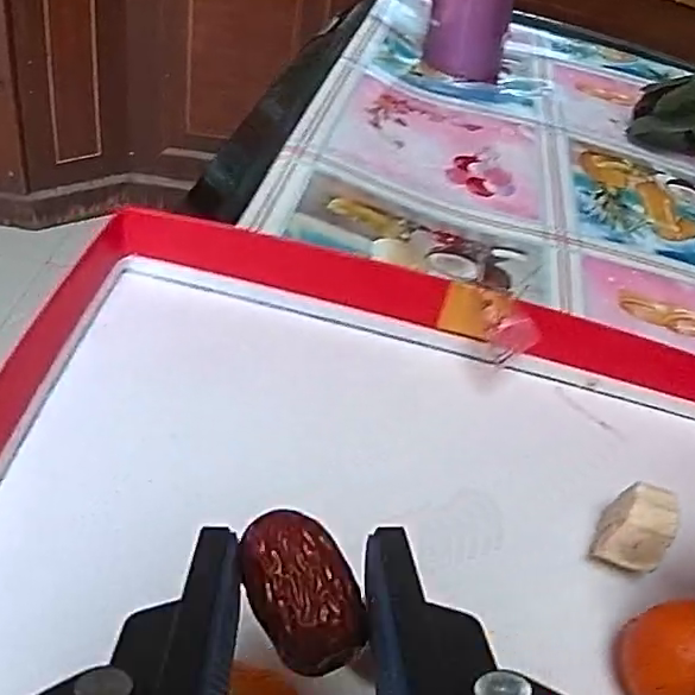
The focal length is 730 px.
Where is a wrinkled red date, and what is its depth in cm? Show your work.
Location: (301, 589)
Edges: (264, 515), (340, 668)
Span in the image = sqrt((340 - 264)^2 + (668 - 515)^2) = 171 px
Actual span: about 2.8 cm
Distance = focal length * actual span / span in the image = 730 * 2.8 / 171 = 12.0 cm
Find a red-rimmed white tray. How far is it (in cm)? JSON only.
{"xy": [18, 406], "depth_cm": 20.9}
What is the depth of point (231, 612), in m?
0.102
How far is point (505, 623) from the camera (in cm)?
19.5
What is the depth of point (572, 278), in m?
0.339
